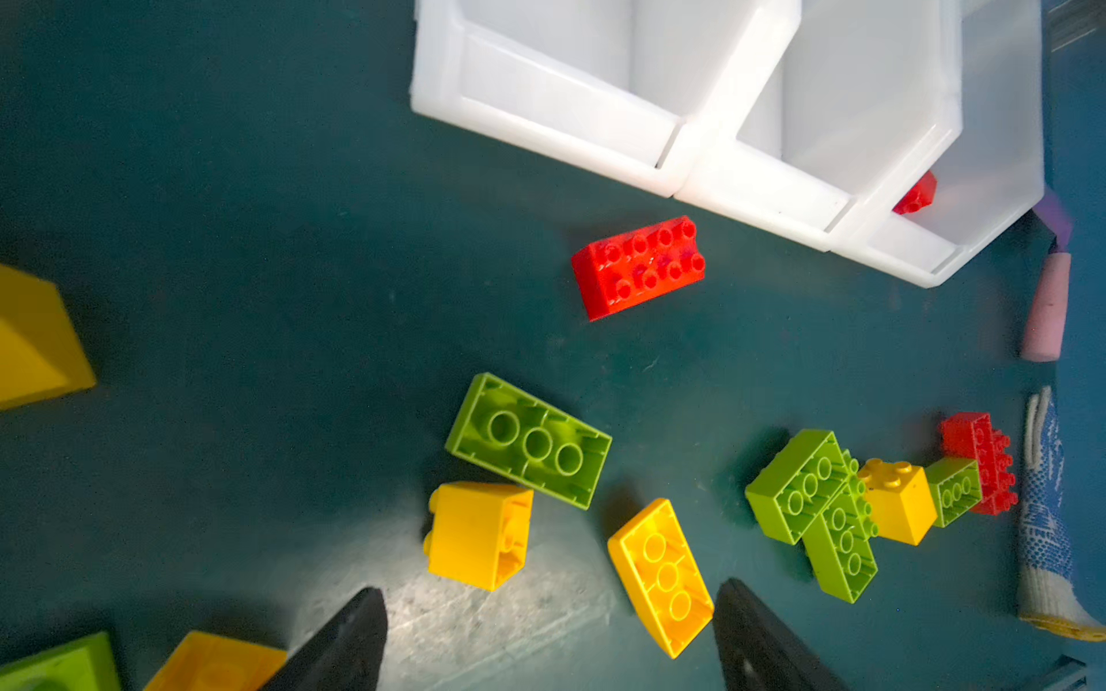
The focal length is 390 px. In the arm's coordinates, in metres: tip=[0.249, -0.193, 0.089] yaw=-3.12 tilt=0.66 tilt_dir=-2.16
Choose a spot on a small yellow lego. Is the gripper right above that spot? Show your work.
Small yellow lego: pixel (904, 512)
Going straight down, the gripper lands at: (481, 536)
Gap right in the picture ~ 0.282 m
Gap up in the picture ~ -0.020 m, after correcting for the viewing angle (in raw pixels, the point is above the landing spot)
Picture right, in the arm's axes = (cos(yaw), sin(yaw)) = (cos(-3.12), sin(-3.12)) = (-1.000, -0.022)
Picture up, in the arm's axes = (-sin(yaw), cos(yaw)) = (0.022, -1.000)
Move = gap right * picture right + gap up * picture up = 0.282 * (-1.000, -0.022) + (-0.020) * (0.022, -1.000) = (-0.282, 0.014) m
Goal = tip + move = (0.249, -0.193) + (-0.282, 0.014) = (-0.033, -0.179) m
Distance to move = sqrt((-0.282)**2 + 0.014**2) = 0.282 m
Lined up (within 0.02 m)? 0.282 >= 0.02, so no
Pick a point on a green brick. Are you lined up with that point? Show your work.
Green brick: pixel (512, 435)
Going straight down, the gripper lands at: (481, 536)
Gap right in the picture ~ 0.014 m
Gap up in the picture ~ 0.034 m
Picture right, in the arm's axes = (cos(yaw), sin(yaw)) = (cos(-3.12), sin(-3.12)) = (-1.000, -0.022)
Picture up, in the arm's axes = (-sin(yaw), cos(yaw)) = (0.022, -1.000)
Move = gap right * picture right + gap up * picture up = 0.014 * (-1.000, -0.022) + 0.034 * (0.022, -1.000) = (-0.013, -0.034) m
Goal = tip + move = (0.249, -0.193) + (-0.013, -0.034) = (0.236, -0.227) m
Distance to move = sqrt((-0.013)**2 + (-0.034)**2) = 0.036 m
Lined up (within 0.02 m)? 0.036 >= 0.02, so no
